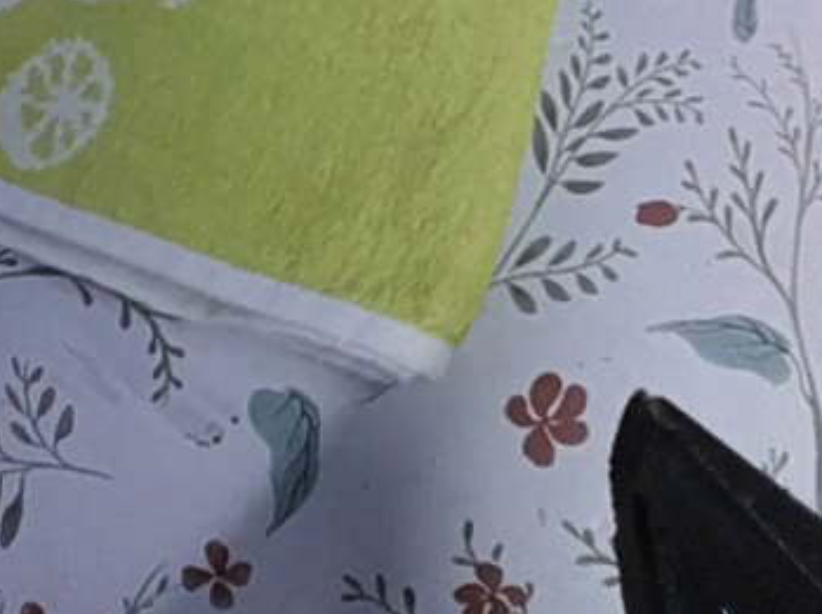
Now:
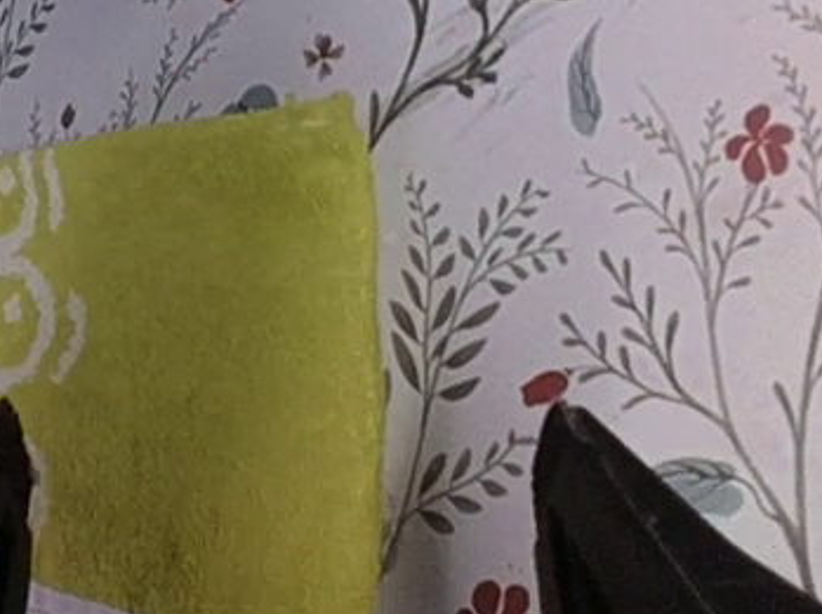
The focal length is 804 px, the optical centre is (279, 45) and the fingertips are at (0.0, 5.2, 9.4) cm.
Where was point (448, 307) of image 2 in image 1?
[593, 114]
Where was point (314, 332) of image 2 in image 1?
[489, 43]
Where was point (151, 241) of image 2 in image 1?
out of view
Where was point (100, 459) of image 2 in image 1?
[198, 91]
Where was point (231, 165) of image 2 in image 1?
out of view
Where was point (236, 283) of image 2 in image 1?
out of view
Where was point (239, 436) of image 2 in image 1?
[381, 108]
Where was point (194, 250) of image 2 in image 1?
out of view
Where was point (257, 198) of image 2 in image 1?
out of view
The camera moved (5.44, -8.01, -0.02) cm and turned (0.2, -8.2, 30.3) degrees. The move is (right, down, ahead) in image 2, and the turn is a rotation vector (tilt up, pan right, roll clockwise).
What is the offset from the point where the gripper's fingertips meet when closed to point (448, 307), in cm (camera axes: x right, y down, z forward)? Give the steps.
Match in image 1: (593, 114)
Lens distortion: noticeable, but triangulation still works here
Corrected for the turn = (593, 114) rotated by (-0.2, 8.2, -30.3) degrees = (721, -89)
Disparity in y = -89 - 307 = -396 px
Pixels from centre = -89 - 45 = -134 px
Depth = (focal length × move down - pixels from centre × move ahead) / disparity = (804 × (-8.01) - (-134) × (-0.02)) / (-396) = (-6440.04 - 2.68) / (-396) = -6442.72 / (-396) = 16.3 cm
Right of the camera ≈ 3.6 cm
Down from the camera ≈ 5.6 cm
Offset = (right, down, depth) - fingertips = (3.6, 5.6, 16.3) - (0.0, 5.2, 9.4) = (3.6, 0.4, 6.9) cm
Would the fingertips close on that exact spot? no
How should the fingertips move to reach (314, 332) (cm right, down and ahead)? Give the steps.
Match in image 1: (489, 43)
Lens distortion: small
Corrected for the turn = (489, 43) rotated by (-0.2, 8.2, -30.3) degrees = (581, -96)
Disparity in y = -96 - 332 = -428 px
Pixels from centre = -96 - 45 = -141 px
Depth = (focal length × move down - pixels from centre × move ahead) / disparity = (804 × (-8.01) - (-141) × (-0.02)) / (-428) = (-6440.04 - 2.82) / (-428) = -6442.86 / (-428) = 15.1 cm
Right of the camera ≈ 0.7 cm
Down from the camera ≈ 5.6 cm
Offset = (right, down, depth) - fingertips = (0.7, 5.6, 15.1) - (0.0, 5.2, 9.4) = (0.7, 0.4, 5.7) cm
Would the fingertips close on that exact spot? no
